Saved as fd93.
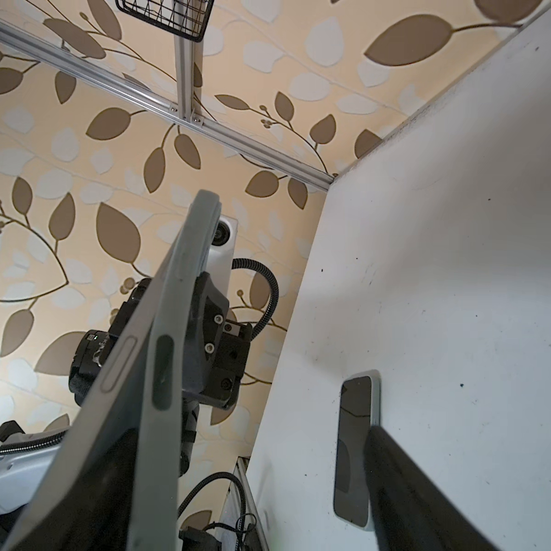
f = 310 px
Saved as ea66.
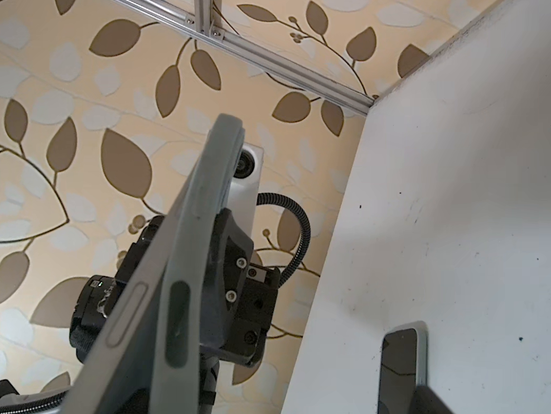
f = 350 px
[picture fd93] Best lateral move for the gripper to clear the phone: left.
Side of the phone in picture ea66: right.
